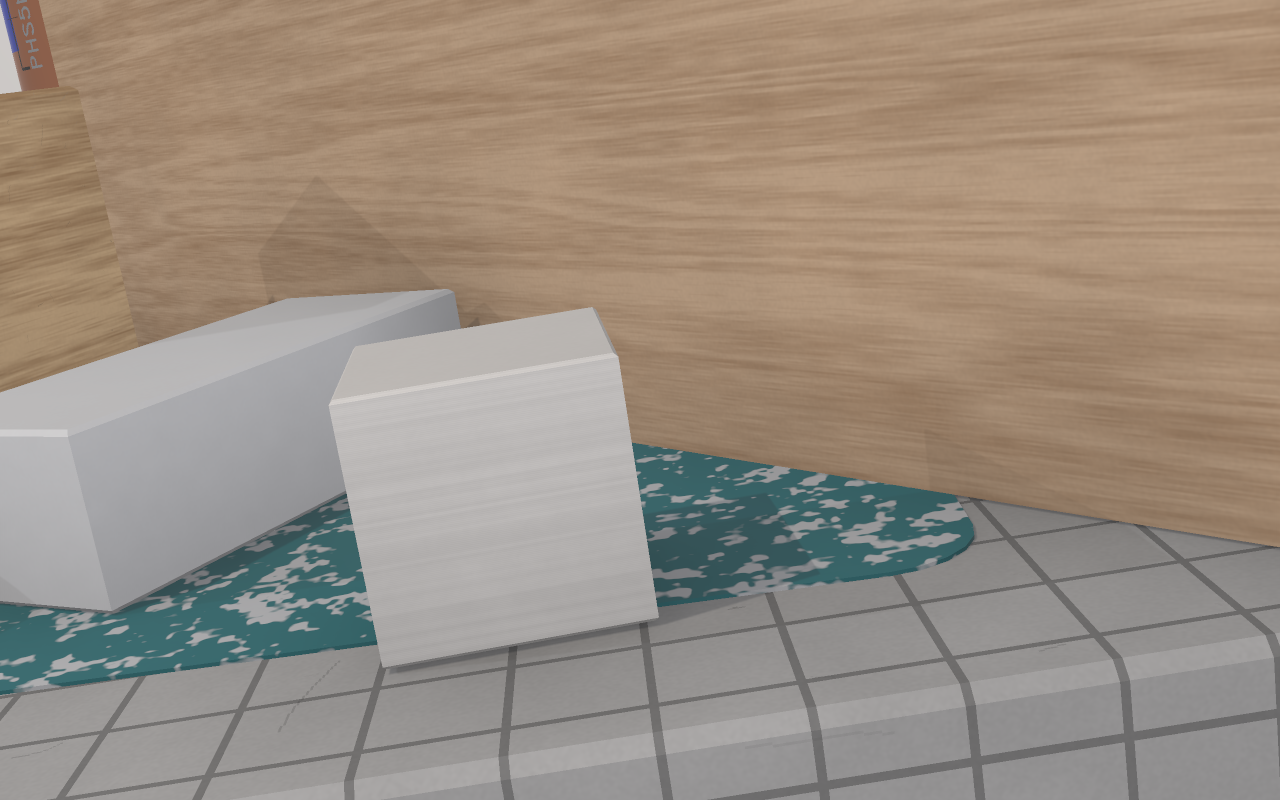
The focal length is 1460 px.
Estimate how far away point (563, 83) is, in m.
0.279
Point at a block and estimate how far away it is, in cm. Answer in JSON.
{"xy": [493, 487], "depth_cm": 19.5}
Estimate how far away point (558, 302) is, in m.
0.298
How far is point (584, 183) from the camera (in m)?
0.282
